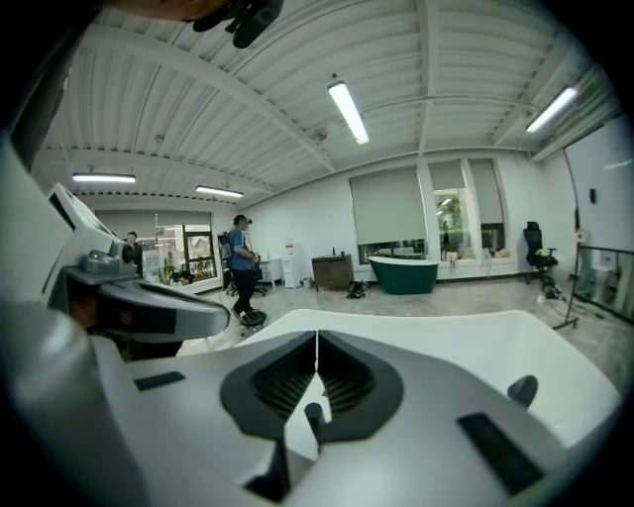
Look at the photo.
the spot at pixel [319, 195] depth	357.7 cm.
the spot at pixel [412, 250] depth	293.7 cm.
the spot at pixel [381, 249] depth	321.6 cm.
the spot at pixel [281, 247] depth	425.3 cm.
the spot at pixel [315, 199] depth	363.8 cm.
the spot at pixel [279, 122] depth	151.8 cm.
